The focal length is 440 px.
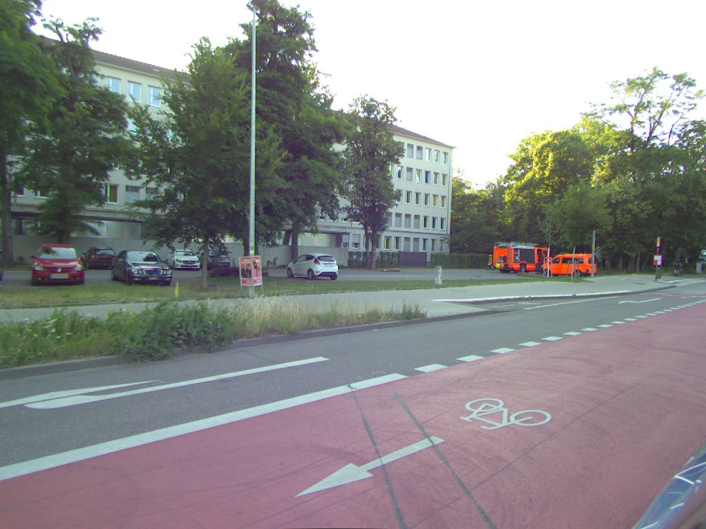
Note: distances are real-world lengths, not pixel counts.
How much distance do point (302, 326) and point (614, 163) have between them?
48.9 meters

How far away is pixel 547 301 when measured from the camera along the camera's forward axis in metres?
16.7

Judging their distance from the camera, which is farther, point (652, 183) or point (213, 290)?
point (652, 183)

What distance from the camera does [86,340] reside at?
21.0ft

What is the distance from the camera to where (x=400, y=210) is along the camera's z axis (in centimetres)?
6138

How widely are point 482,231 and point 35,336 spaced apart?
5973cm

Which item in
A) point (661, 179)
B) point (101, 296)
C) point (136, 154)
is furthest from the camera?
point (661, 179)

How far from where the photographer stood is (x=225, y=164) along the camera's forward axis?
582 inches

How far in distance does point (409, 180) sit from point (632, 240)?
27640 millimetres

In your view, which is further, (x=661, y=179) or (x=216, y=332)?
(x=661, y=179)

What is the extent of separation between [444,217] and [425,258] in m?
17.2

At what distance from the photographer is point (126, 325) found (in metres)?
7.12

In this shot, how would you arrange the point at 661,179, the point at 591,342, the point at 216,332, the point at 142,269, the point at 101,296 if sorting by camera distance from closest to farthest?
the point at 216,332, the point at 591,342, the point at 101,296, the point at 142,269, the point at 661,179

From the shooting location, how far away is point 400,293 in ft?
53.4

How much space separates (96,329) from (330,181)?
56.5 ft

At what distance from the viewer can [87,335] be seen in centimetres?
661

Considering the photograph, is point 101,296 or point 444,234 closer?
point 101,296

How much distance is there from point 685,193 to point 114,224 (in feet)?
169

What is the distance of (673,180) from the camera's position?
44.9 metres

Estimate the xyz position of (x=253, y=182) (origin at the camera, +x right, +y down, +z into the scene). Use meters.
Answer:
(-3.32, -2.62, 14.48)

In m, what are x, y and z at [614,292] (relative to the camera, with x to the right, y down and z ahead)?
(12.69, 1.30, 21.77)

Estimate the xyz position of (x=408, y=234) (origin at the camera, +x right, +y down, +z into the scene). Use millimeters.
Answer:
(7817, -4121, 62419)

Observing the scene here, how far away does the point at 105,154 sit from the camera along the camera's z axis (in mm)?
31049
